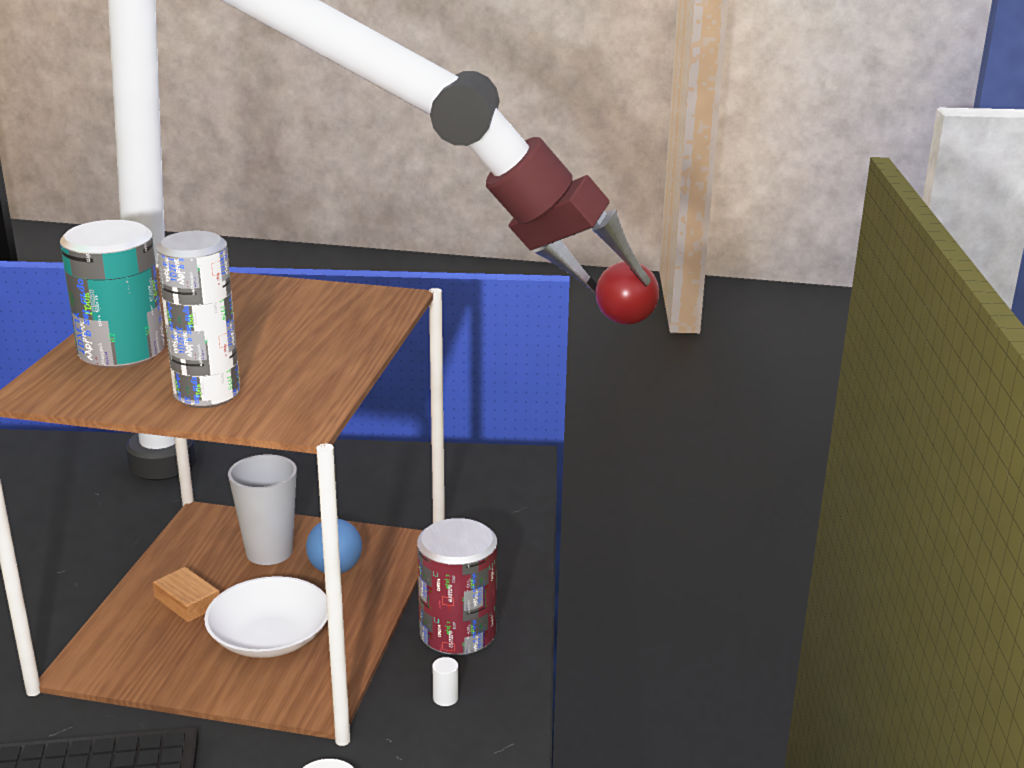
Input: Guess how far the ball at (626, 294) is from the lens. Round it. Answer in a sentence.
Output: Measured from the camera, the ball at (626, 294) is 1.3 meters away.
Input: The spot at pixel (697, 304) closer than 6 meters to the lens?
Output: yes
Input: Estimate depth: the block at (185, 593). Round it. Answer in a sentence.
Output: Measured from the camera, the block at (185, 593) is 1.2 meters away.
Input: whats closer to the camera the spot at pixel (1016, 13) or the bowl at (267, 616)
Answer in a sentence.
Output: Of the bowl at (267, 616) and the spot at pixel (1016, 13), the one nearer the lens is the bowl at (267, 616).
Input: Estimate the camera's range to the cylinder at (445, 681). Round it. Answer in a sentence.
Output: From the look of it, the cylinder at (445, 681) is 1.1 meters from the camera.
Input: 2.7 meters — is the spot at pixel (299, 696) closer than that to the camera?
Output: yes
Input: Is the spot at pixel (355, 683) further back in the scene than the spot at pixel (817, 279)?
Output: no
